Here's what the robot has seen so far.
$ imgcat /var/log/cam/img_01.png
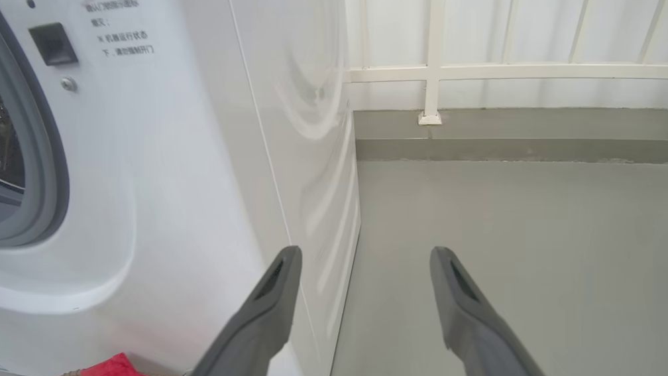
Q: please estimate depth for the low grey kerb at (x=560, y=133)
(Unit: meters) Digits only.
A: 0.962
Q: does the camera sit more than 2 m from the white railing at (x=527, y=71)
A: no
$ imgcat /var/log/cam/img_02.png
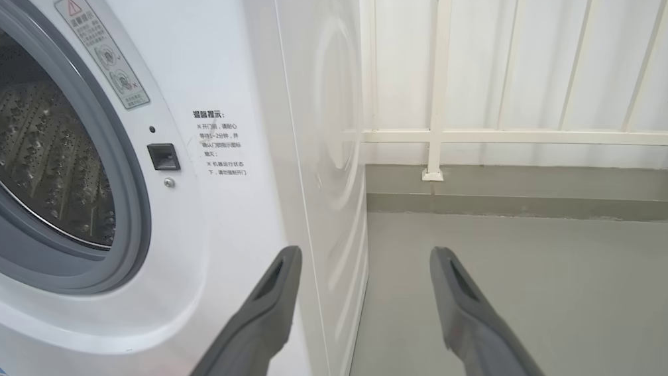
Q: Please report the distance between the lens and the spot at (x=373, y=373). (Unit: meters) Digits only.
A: 0.571
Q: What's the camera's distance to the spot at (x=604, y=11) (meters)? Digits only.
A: 0.982
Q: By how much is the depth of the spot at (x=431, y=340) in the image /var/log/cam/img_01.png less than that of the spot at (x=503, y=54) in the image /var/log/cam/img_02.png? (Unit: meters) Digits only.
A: 0.590
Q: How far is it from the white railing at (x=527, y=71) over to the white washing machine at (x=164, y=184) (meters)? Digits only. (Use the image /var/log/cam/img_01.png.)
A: 1.113
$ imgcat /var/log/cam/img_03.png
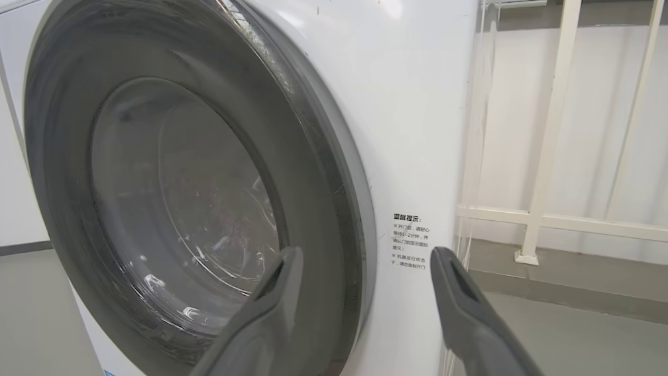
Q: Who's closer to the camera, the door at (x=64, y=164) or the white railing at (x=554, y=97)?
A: door
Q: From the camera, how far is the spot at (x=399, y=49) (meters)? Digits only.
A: 0.240
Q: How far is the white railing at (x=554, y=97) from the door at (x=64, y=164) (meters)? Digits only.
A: 1.155
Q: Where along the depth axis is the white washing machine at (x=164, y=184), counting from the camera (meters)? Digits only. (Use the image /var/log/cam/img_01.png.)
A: 0.222
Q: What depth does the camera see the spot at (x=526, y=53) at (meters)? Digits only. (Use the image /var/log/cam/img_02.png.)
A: 1.078
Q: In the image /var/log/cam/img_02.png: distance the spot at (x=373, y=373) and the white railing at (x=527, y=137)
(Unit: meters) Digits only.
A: 0.942
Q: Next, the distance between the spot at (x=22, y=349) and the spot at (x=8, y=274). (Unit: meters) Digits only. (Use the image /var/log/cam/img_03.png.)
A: 0.646
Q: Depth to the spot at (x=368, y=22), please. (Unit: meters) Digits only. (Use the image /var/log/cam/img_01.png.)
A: 1.098
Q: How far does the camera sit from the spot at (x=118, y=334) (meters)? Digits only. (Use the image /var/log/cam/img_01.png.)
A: 0.346
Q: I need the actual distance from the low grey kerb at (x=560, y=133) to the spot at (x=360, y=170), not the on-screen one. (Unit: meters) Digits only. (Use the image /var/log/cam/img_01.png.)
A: 0.619
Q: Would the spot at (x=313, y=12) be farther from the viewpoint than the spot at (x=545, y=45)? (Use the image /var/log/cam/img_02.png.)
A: no
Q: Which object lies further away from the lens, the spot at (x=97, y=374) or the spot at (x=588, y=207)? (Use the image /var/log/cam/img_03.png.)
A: spot at (x=588, y=207)
